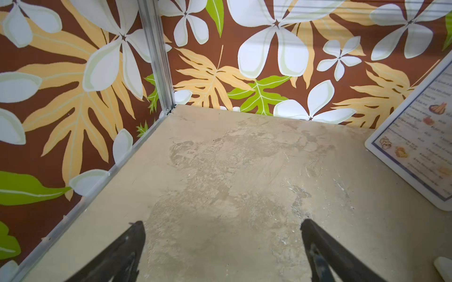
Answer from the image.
- From the wrist camera view, is the DIM SUM INN menu on the gripper's left side? (Y/N)
- N
- From the camera, how far is the DIM SUM INN menu (inches)?
- Looks like 12 inches.
